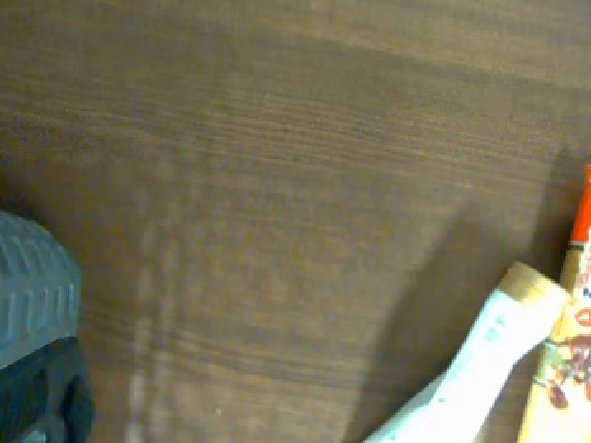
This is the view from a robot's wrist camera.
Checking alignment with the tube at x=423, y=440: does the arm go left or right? right
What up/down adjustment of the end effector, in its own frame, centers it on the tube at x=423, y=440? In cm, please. down by 28.5 centimetres
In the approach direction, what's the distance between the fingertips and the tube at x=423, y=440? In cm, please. 20.3 centimetres
